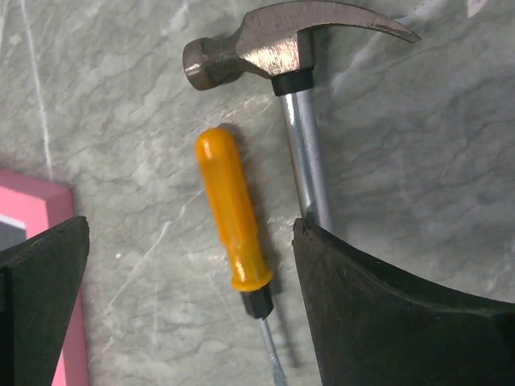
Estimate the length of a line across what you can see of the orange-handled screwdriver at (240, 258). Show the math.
Real size ~ 1.5 cm
Edge pixels: (229, 262), (261, 253)
Size in pixels = sqrt((261 - 229)**2 + (262 - 253)**2) = 33 px
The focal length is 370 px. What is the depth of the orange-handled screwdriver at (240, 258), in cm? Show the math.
Distance = focal length * real size / size in pixels = 370 * 1.5 / 33 = 16.8 cm
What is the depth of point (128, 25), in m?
0.174
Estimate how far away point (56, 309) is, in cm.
11.6
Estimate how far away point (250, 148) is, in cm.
16.5
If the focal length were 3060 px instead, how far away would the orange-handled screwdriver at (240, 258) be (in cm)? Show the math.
Distance = focal length * real size / size in pixels = 3060 * 1.5 / 33 = 139.1 cm
